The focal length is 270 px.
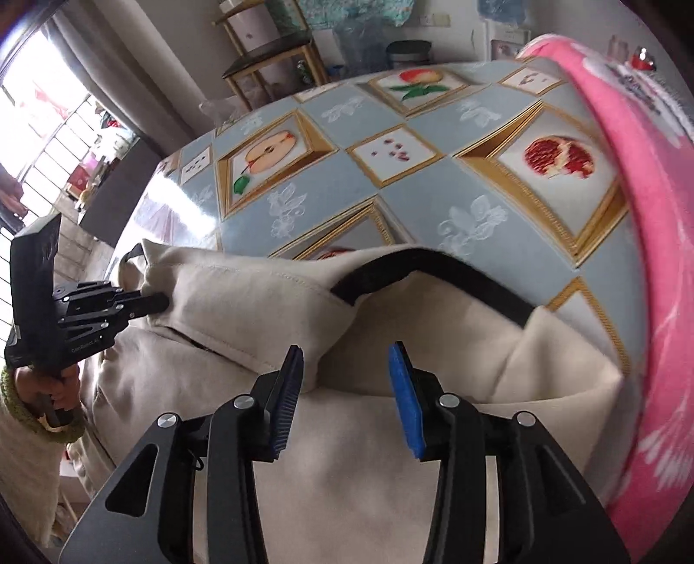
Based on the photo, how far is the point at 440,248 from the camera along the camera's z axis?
6.44 inches

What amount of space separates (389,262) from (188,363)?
15.4 centimetres

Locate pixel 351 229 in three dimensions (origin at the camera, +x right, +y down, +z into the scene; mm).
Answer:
(5, -42, 190)

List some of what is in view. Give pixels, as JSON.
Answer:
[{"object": "pink blanket", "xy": [650, 216]}]

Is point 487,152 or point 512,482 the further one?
point 487,152

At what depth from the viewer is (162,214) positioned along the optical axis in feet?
0.97

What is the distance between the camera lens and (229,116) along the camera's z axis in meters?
1.12

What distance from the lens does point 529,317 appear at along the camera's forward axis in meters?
0.11

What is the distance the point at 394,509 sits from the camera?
0.09m

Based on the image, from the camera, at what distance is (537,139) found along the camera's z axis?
0.15 m

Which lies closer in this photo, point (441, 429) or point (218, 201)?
point (441, 429)

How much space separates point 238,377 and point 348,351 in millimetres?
71

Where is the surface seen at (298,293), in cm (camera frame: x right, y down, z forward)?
(-2.4, 0.3, 13.8)

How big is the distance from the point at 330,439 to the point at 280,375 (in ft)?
0.18

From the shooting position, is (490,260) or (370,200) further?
(370,200)

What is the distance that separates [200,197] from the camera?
0.904 ft

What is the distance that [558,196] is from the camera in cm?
13.1

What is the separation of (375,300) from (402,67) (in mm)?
1379
